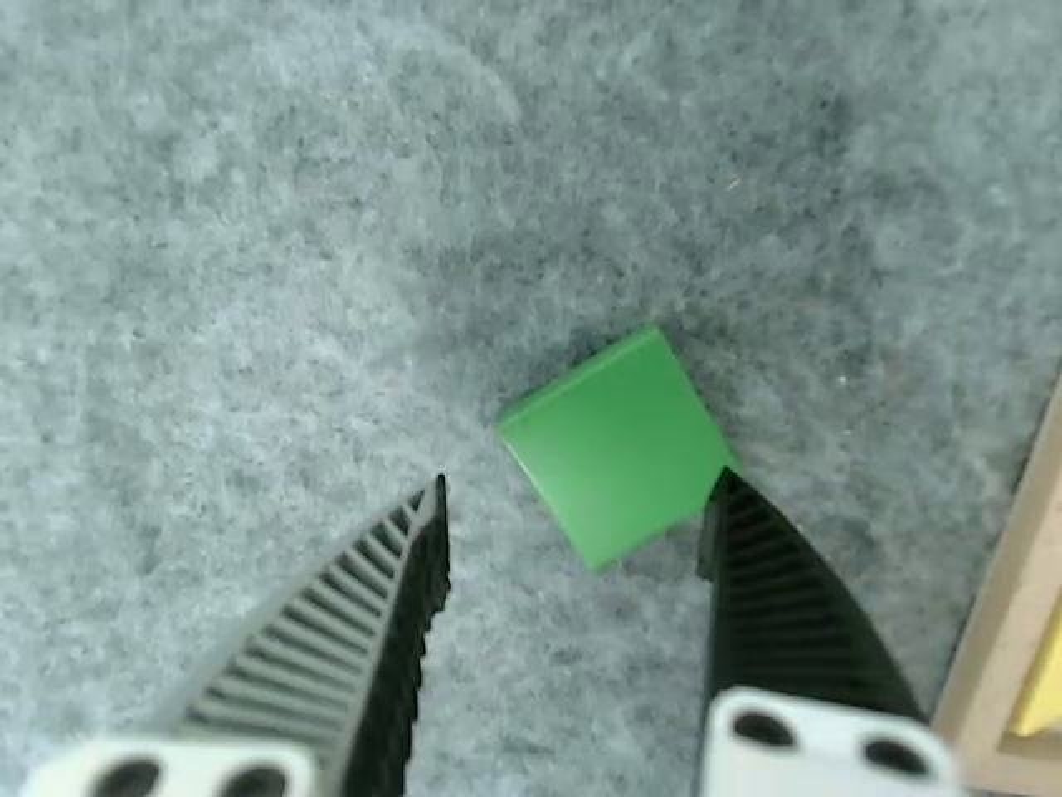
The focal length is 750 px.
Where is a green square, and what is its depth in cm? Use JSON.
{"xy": [614, 440], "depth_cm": 14.0}
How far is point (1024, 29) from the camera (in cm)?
13.4
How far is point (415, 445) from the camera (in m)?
0.15
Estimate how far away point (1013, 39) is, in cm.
13.5
